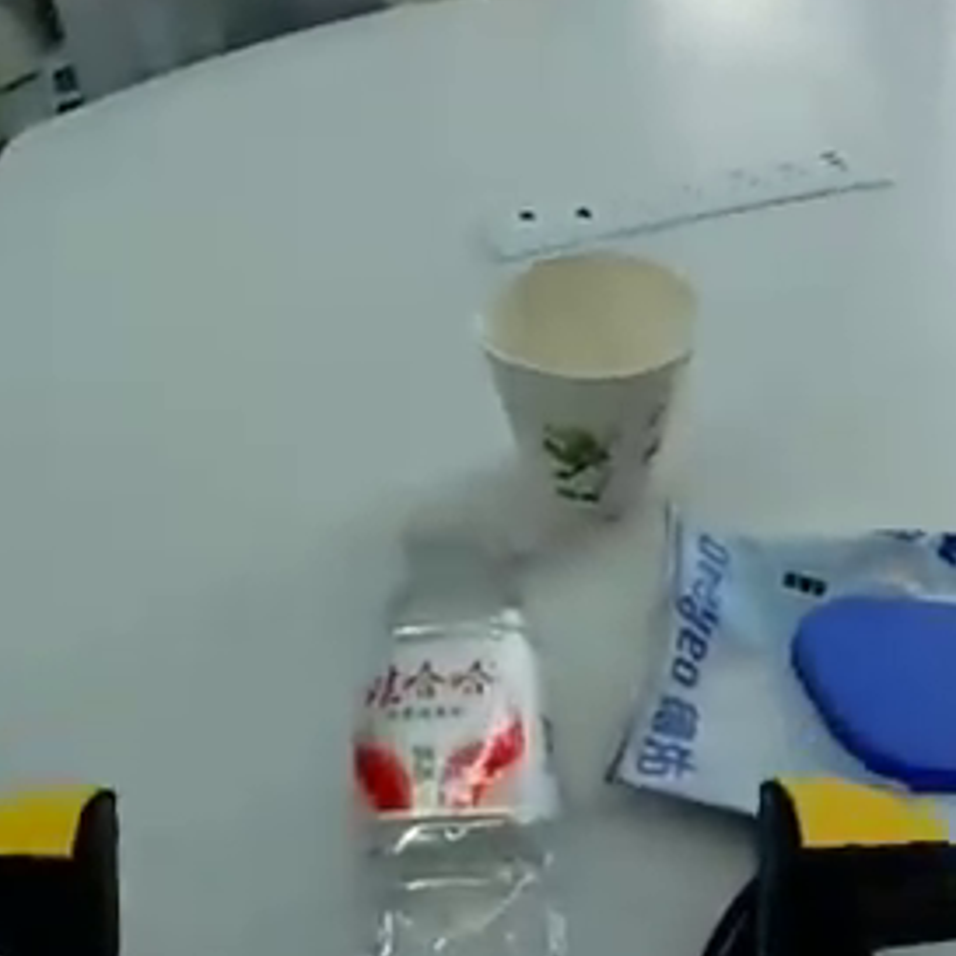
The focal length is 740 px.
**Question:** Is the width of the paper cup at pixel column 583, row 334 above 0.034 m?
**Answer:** Yes

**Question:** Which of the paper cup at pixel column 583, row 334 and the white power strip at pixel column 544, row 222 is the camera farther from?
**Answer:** The white power strip

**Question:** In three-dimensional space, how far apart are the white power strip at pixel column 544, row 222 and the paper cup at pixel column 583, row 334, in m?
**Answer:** 0.173 m

